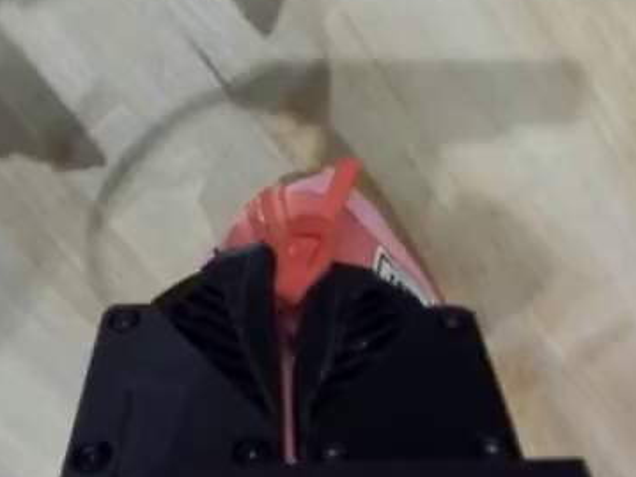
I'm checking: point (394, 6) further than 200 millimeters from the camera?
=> Yes
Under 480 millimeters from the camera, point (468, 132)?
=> Yes
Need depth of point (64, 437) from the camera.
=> 351 millimeters
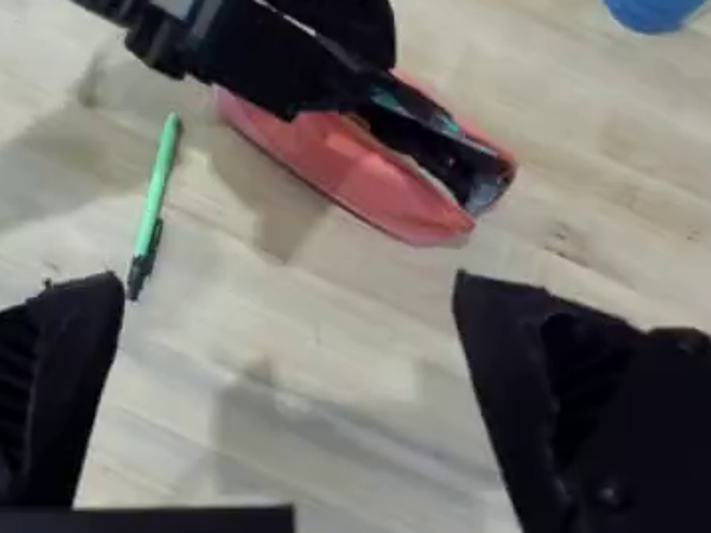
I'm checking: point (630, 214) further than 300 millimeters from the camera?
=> Yes
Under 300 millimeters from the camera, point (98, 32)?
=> No
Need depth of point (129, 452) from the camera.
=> 510 millimeters
